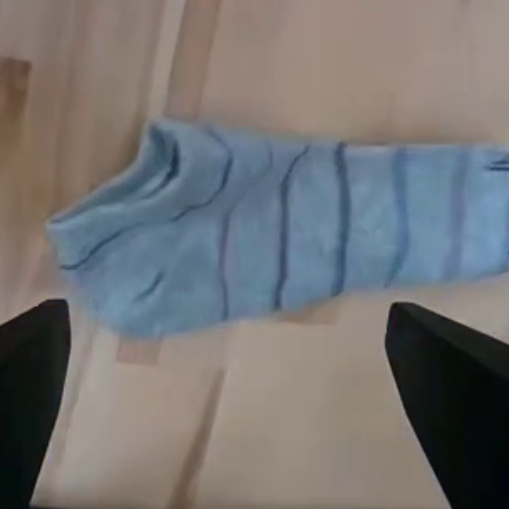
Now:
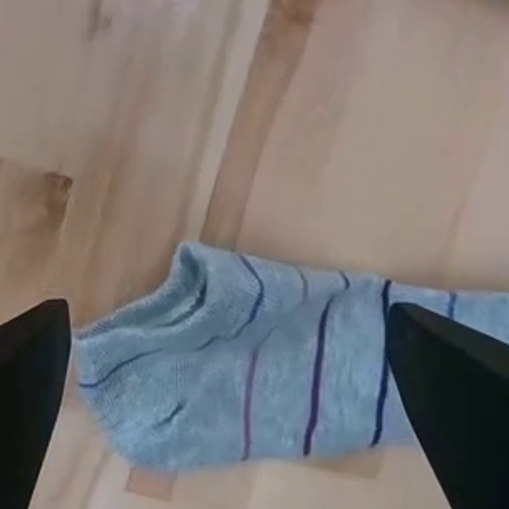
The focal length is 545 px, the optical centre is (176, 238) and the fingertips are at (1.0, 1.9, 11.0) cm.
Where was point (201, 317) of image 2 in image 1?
[174, 189]
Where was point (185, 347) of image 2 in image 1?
[162, 219]
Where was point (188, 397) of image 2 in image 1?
[167, 267]
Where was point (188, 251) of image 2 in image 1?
[156, 128]
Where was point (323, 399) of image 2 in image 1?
[291, 257]
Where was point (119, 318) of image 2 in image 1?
[95, 199]
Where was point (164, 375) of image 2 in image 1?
[144, 249]
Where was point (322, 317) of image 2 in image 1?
[285, 179]
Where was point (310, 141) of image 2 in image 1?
[263, 11]
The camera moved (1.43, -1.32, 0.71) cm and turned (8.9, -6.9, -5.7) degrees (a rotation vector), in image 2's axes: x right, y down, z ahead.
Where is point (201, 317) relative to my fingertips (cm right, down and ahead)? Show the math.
Match in image 1: (174, 189)
Lens distortion: small
With the camera's turn undone = (174, 189) rotated by (-8.9, 6.9, 5.7) degrees = (241, 277)
Parallax in x = 241 - 201 = 40 px
Pixels from centre = 241 - 176 = 65 px
Depth = (focal length · move right - pixels from centre · move ahead) / parallax = (545 · 1.43 - 65 · 0.71) / 40 = (779.35 - 46.15) / 40 = 733.2 / 40 = 18.3 cm
Right of the camera = (x - centre x) · depth / focal length = (201 - 176) · 18.3 / 545 = 0.8 cm
Down from the camera = (y - centre y) · depth / focal length = (317 - 238) · 18.3 / 545 = 2.7 cm
Offset = (right, down, depth) - fingertips = (0.8, 2.7, 18.3) - (1.0, 1.9, 11.0) = (-0.2, 0.8, 7.3) cm
Between the fingers? no
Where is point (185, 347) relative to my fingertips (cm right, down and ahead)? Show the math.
Match in image 1: (162, 219)
Lens distortion: small
With the camera's turn undone = (162, 219) rotated by (-8.9, 6.9, 5.7) degrees = (226, 306)
Parallax in x = 226 - 185 = 41 px
Pixels from centre = 226 - 176 = 50 px
Depth = (focal length · move right - pixels from centre · move ahead) / parallax = (545 · 1.43 - 50 · 0.71) / 41 = (779.35 - 35.5) / 41 = 743.85 / 41 = 18.1 cm
Right of the camera = (x - centre x) · depth / focal length = (185 - 176) · 18.1 / 545 = 0.3 cm
Down from the camera = (y - centre y) · depth / focal length = (347 - 238) · 18.1 / 545 = 3.6 cm
Offset = (right, down, depth) - fingertips = (0.3, 3.6, 18.1) - (1.0, 1.9, 11.0) = (-0.7, 1.7, 7.1) cm
Between the fingers? no
